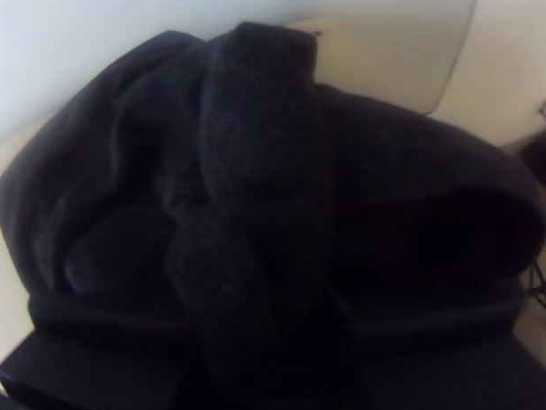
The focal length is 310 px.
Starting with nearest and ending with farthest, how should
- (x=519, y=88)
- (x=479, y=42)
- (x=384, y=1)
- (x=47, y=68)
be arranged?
(x=47, y=68) → (x=384, y=1) → (x=479, y=42) → (x=519, y=88)

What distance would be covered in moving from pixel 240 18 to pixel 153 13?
0.099m

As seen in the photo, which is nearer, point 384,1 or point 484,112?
point 384,1

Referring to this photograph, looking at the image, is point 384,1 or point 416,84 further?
point 416,84

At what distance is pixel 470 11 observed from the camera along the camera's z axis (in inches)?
13.06

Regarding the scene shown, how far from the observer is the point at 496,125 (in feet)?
2.204

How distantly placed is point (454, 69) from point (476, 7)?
138 mm

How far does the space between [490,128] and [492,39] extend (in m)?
0.370

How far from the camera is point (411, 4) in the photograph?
317mm

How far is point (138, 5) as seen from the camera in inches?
9.67

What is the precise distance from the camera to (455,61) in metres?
0.433

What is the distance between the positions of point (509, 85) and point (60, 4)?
0.853 metres

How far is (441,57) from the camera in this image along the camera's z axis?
0.421 metres

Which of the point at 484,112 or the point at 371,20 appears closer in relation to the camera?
the point at 371,20

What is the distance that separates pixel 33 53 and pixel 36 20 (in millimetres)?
48

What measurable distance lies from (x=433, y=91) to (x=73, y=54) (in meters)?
0.589

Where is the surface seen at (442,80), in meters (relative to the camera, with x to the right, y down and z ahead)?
(0.318, -0.226, 0.474)

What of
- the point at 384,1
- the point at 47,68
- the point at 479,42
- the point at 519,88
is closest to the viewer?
the point at 47,68

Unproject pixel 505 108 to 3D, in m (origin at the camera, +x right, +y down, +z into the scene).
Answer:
(0.618, -0.241, 0.608)

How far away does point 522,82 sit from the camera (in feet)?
1.710

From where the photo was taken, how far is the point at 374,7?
1.034ft

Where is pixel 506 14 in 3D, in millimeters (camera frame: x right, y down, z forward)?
(412, -321, 336)

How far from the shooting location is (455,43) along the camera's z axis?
39.3 centimetres
